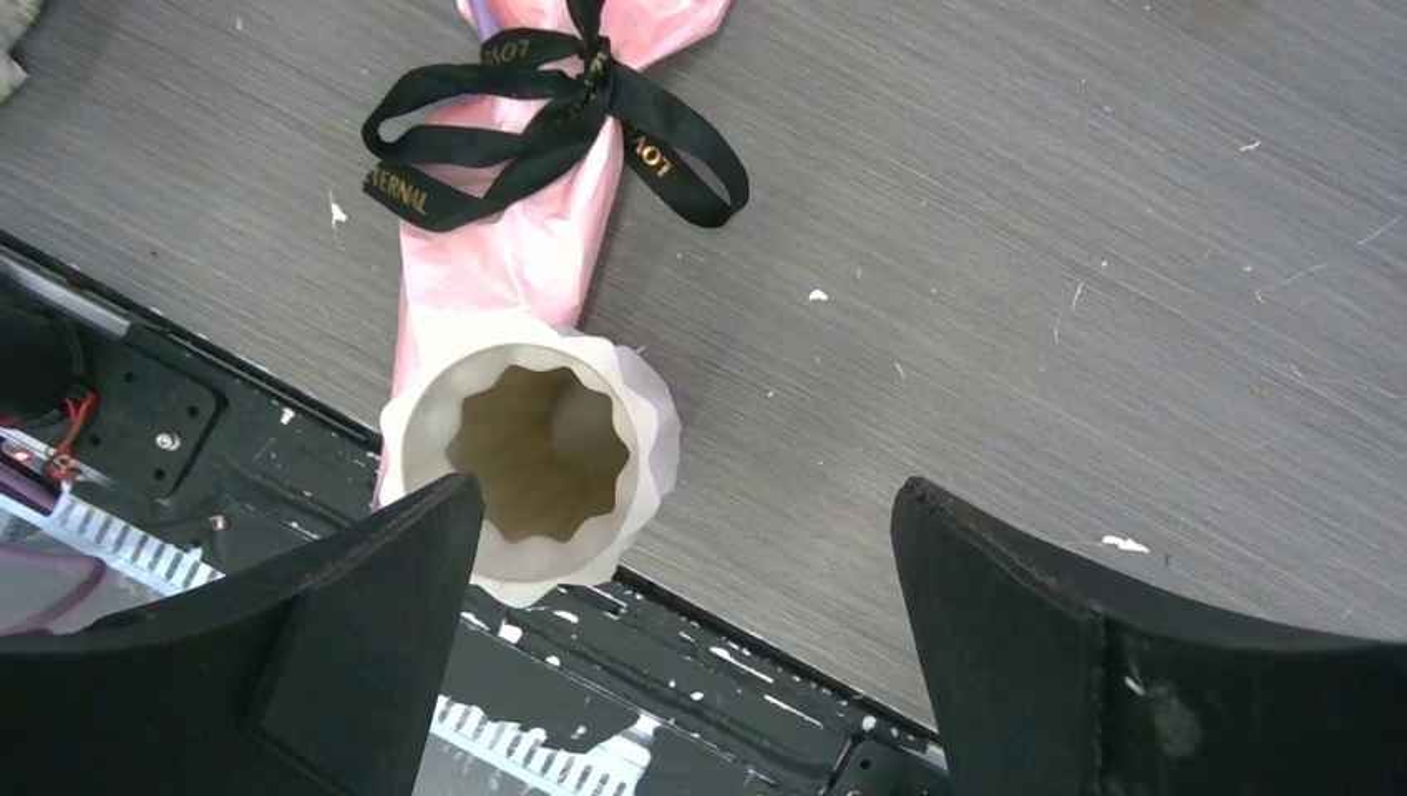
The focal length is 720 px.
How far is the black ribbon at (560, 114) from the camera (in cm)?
37.2
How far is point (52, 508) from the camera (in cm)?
40.4
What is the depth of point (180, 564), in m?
0.41
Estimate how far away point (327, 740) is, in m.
0.09
